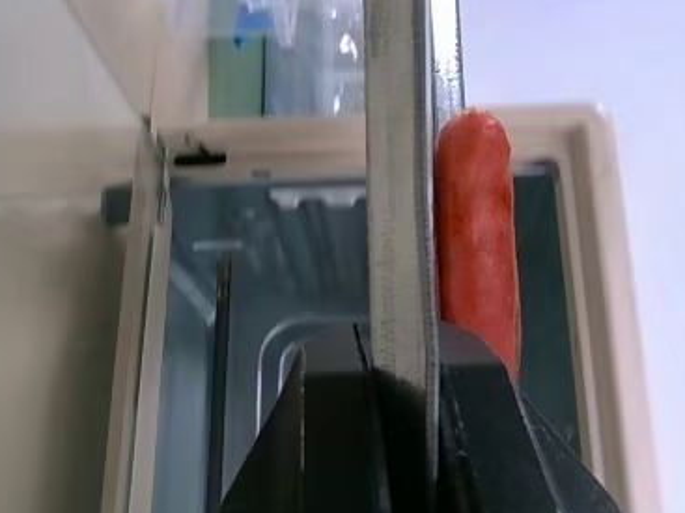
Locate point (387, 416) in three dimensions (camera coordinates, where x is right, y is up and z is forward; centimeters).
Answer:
(0.4, -1.5, 6.8)

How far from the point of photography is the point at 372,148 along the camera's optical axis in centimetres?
7.0

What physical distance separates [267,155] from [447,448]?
242mm

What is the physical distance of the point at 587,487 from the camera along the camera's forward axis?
0.064 meters

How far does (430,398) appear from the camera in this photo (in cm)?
6.7

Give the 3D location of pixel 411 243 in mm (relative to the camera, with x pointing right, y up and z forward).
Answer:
(6, 1, 68)

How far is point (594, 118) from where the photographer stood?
0.283 metres

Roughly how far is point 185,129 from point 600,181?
15.8 centimetres

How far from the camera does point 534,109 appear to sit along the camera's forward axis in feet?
0.959

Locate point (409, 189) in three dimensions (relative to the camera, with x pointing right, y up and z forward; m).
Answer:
(0.006, 0.006, 0.068)

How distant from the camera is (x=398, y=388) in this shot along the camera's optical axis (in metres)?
0.068

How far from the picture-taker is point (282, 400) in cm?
7.1

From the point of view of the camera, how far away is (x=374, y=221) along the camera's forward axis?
0.232 feet

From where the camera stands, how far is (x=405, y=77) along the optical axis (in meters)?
0.069
